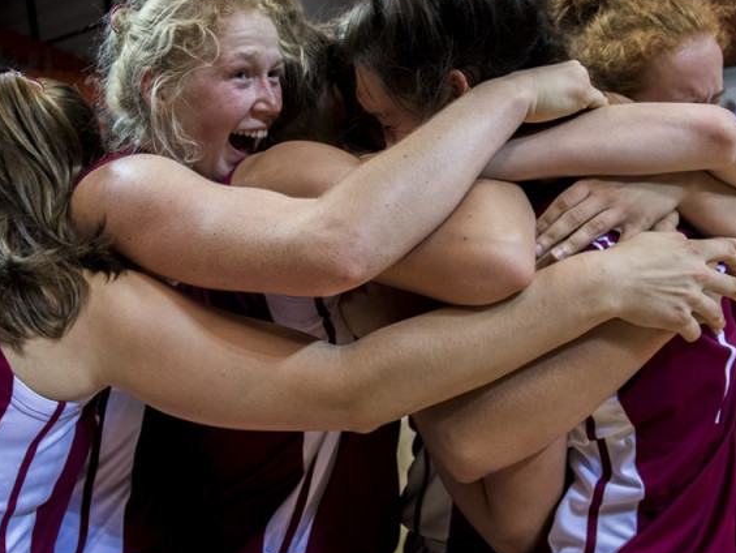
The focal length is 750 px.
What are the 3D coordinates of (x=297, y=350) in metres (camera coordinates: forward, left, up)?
(1.15, 0.11, -0.11)

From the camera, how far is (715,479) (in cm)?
123

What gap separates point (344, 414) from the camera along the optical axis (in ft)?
3.68

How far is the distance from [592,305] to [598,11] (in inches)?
25.9

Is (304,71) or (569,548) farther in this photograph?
(304,71)

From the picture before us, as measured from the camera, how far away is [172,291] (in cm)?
116

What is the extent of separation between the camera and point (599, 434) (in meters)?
1.19

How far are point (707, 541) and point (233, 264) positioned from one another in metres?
0.86

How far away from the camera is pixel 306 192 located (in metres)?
1.24

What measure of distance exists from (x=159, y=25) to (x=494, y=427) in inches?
36.3

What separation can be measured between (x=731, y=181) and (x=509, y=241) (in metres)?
0.42

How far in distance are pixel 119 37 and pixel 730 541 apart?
1443mm

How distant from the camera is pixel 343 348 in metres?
1.15

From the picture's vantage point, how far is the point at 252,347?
115 cm

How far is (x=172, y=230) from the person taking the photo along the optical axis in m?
1.09

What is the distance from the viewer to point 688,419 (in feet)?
3.86

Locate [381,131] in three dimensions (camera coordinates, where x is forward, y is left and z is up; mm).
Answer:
(1535, -26, 296)

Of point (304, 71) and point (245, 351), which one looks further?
point (304, 71)

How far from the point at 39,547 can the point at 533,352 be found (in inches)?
35.6

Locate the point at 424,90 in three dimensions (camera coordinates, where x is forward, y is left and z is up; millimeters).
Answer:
(1235, -91, 304)

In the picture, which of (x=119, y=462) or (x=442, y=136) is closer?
(x=442, y=136)
